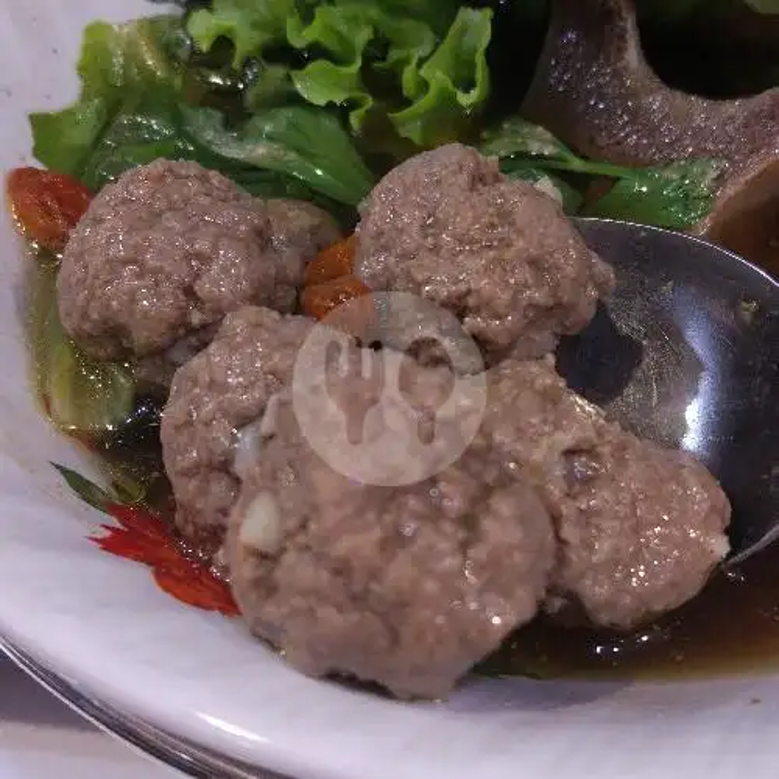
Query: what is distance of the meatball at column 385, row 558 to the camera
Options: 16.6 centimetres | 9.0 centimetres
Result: 16.6 centimetres
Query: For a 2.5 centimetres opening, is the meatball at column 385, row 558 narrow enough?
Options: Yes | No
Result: No
